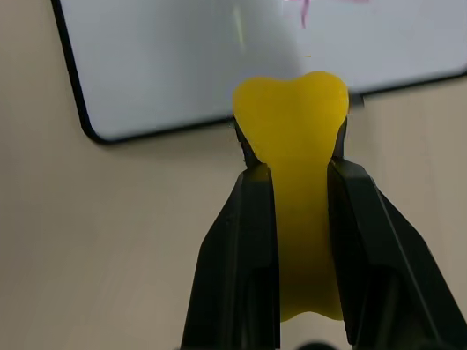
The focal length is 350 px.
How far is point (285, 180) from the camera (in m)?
0.09
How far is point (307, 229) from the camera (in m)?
0.08
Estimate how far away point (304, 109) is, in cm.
10.0
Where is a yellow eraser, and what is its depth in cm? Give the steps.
Position in the image: (293, 128)
Endpoints: (291, 79), (291, 317)
Size in the image = 317 - 79 = 238 px
True size ~ 6.4 cm
Distance from the camera = focal length * true size / size in the image = 350 * 6.4 / 238 = 9.4 cm
